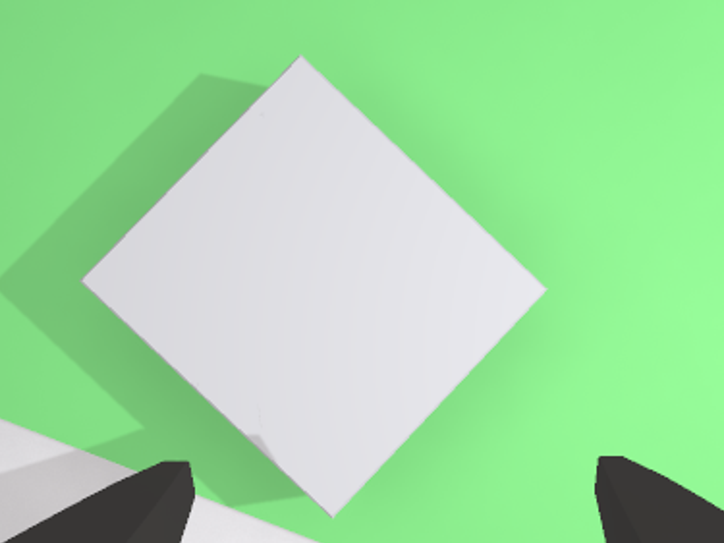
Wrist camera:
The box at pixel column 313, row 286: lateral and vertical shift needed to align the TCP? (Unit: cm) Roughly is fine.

3 centimetres to the left and 0 centimetres up

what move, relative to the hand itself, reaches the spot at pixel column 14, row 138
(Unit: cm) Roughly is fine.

15 centimetres to the left, 3 centimetres up and 16 centimetres forward

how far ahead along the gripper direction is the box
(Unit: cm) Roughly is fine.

approximately 9 centimetres

